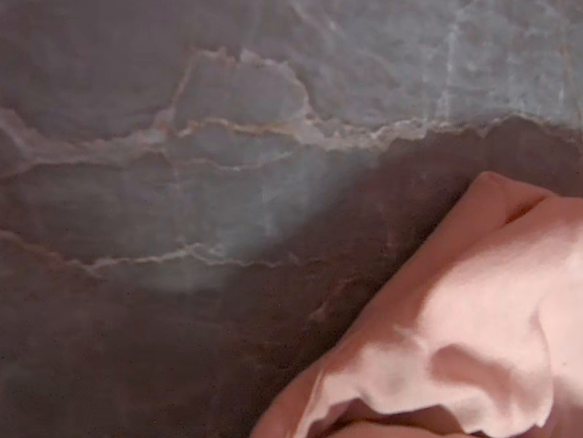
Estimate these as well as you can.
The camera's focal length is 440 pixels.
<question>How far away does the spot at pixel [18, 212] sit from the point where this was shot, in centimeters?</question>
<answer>7.6 centimeters.</answer>
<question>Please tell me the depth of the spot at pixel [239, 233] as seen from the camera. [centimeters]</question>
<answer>9.8 centimeters.</answer>
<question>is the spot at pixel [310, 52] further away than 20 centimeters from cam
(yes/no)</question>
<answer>No.</answer>
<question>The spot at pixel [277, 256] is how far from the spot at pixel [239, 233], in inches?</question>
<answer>0.4 inches.</answer>
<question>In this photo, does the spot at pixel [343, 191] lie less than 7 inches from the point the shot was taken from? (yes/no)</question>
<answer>Yes.</answer>
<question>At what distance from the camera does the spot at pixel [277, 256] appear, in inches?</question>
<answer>4.1 inches.</answer>
